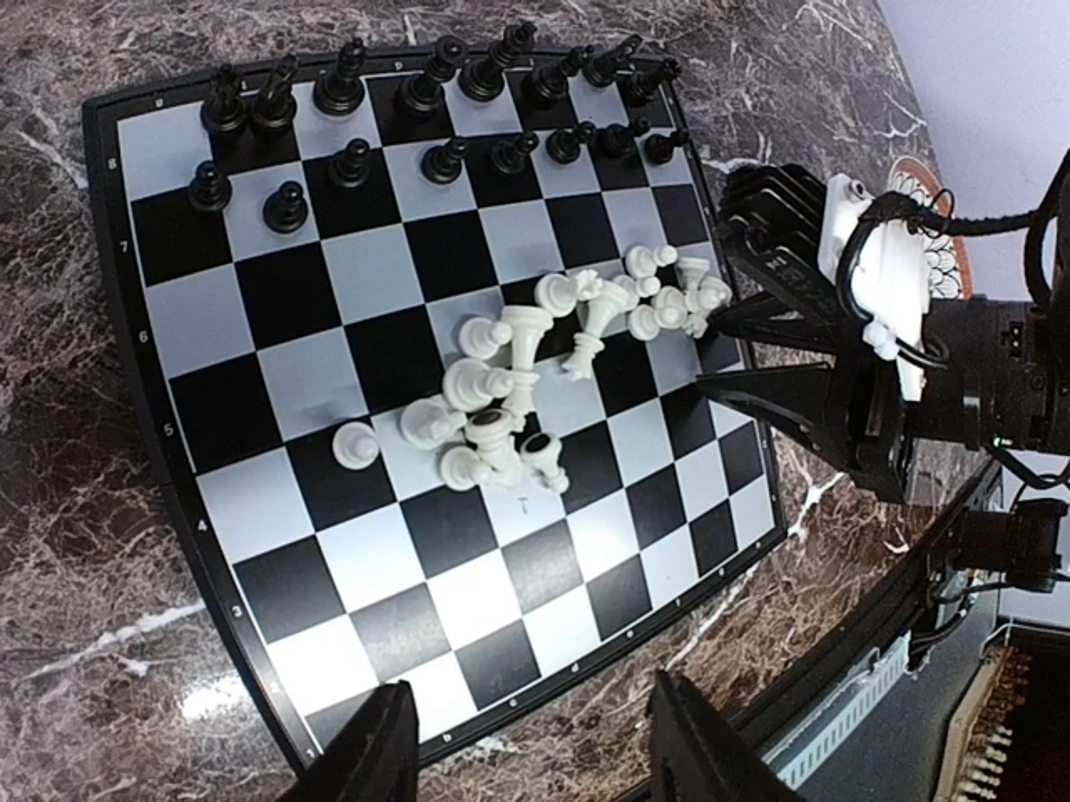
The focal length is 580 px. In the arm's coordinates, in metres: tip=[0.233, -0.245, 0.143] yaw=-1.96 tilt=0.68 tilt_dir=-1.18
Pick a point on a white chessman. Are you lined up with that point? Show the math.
White chessman: at (473, 383)
Going straight down, the gripper lands at: (368, 570)
Error right in the picture ~ 0.033 m
Error up in the picture ~ 0.064 m
Picture right, in the arm's axes = (cos(yaw), sin(yaw)) = (cos(-1.96), sin(-1.96)) = (-0.379, -0.925)
Picture up, in the arm's axes = (-sin(yaw), cos(yaw)) = (0.925, -0.379)
Move = error right * picture right + error up * picture up = 0.033 * (-0.379, -0.925) + 0.064 * (0.925, -0.379) = (0.047, -0.055) m
Goal = tip + move = (0.233, -0.245) + (0.047, -0.055) = (0.280, -0.300) m
Length of the move = sqrt(0.047**2 + (-0.055)**2) = 0.072 m
Lined up (within 0.02 m)? 0.072 >= 0.02, so no
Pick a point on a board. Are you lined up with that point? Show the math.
Board: at (346, 583)
Going straight down, the gripper lands at: (368, 570)
Error right in the picture ~ -0.008 m
Error up in the picture ~ -0.004 m
Picture right, in the arm's axes = (cos(yaw), sin(yaw)) = (cos(-1.96), sin(-1.96)) = (-0.379, -0.925)
Picture up, in the arm's axes = (-sin(yaw), cos(yaw)) = (0.925, -0.379)
Move = error right * picture right + error up * picture up = -0.008 * (-0.379, -0.925) + (-0.004) * (0.925, -0.379) = (-0.001, 0.009) m
Goal = tip + move = (0.233, -0.245) + (-0.001, 0.009) = (0.232, -0.236) m
Length of the move = sqrt((-0.001)**2 + 0.009**2) = 0.009 m
Lined up (within 0.02 m)? 0.009 < 0.02, so yes
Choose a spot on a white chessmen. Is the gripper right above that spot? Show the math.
White chessmen: at (355, 443)
Going straight down, the gripper lands at: (368, 570)
Error right in the picture ~ -0.007 m
Error up in the picture ~ 0.046 m
Picture right, in the arm's axes = (cos(yaw), sin(yaw)) = (cos(-1.96), sin(-1.96)) = (-0.379, -0.925)
Picture up, in the arm's axes = (-sin(yaw), cos(yaw)) = (0.925, -0.379)
Move = error right * picture right + error up * picture up = -0.007 * (-0.379, -0.925) + 0.046 * (0.925, -0.379) = (0.045, -0.011) m
Goal = tip + move = (0.233, -0.245) + (0.045, -0.011) = (0.278, -0.256) m
Length of the move = sqrt(0.045**2 + (-0.011)**2) = 0.046 m
Lined up (within 0.02 m)? 0.046 >= 0.02, so no
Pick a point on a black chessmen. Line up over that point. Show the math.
Black chessmen: at (480, 82)
Going straight down, the gripper lands at: (368, 570)
Error right in the picture ~ 0.039 m
Error up in the picture ~ 0.188 m
Picture right, in the arm's axes = (cos(yaw), sin(yaw)) = (cos(-1.96), sin(-1.96)) = (-0.379, -0.925)
Picture up, in the arm's axes = (-sin(yaw), cos(yaw)) = (0.925, -0.379)
Move = error right * picture right + error up * picture up = 0.039 * (-0.379, -0.925) + 0.188 * (0.925, -0.379) = (0.159, -0.107) m
Goal = tip + move = (0.233, -0.245) + (0.159, -0.107) = (0.392, -0.352) m
Length of the move = sqrt(0.159**2 + (-0.107)**2) = 0.192 m
Already lined up (within 0.02 m)? 0.192 >= 0.02, so no
